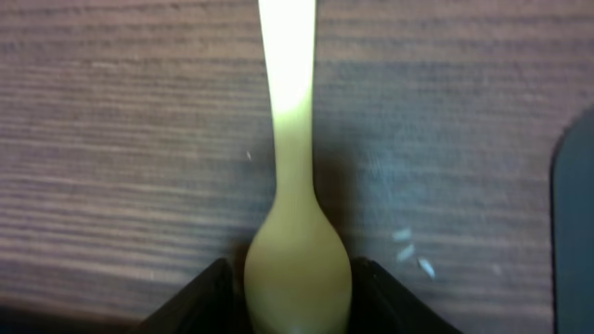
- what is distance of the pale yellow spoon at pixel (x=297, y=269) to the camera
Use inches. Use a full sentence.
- The depth of the pale yellow spoon at pixel (x=297, y=269) is 3in.
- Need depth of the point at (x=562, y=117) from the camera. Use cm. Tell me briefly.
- The point at (x=562, y=117) lies at roughly 10cm from the camera.
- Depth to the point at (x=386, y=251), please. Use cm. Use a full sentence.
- The z-distance from the camera to the point at (x=386, y=251) is 10cm.
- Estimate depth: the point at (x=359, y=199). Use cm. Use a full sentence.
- In camera coordinates, the point at (x=359, y=199) has a depth of 10cm.
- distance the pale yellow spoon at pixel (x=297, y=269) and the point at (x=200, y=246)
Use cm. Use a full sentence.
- The real-world distance between the pale yellow spoon at pixel (x=297, y=269) and the point at (x=200, y=246) is approximately 4cm.
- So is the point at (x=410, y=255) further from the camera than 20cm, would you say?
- no
